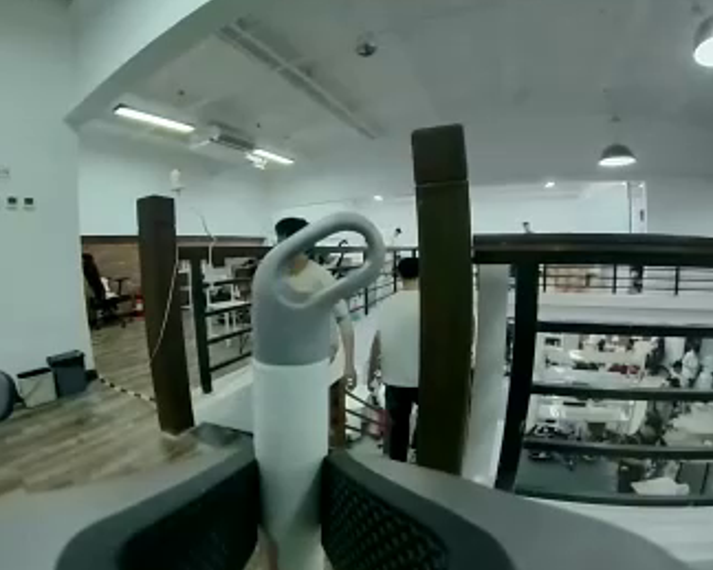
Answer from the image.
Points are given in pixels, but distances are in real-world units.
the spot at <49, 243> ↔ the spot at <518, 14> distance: 5.0m
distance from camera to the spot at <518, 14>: 2.9m
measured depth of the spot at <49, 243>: 1.9m
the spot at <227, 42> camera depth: 3.0m
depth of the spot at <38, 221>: 1.8m
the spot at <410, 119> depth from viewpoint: 5.6m
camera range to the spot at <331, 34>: 3.3m
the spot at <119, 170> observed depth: 4.1m
